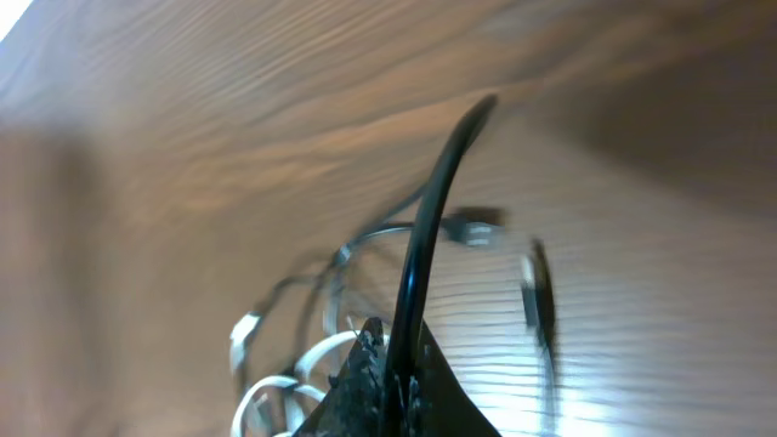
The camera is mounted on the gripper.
Width-wise, the small plug near (474, 226) comes in at 0.8 inches.
The object referred to as the small plug near (474, 226) is roughly 1.2 inches long.
The range from the camera to the small plug near (474, 226) is 8.0 inches.
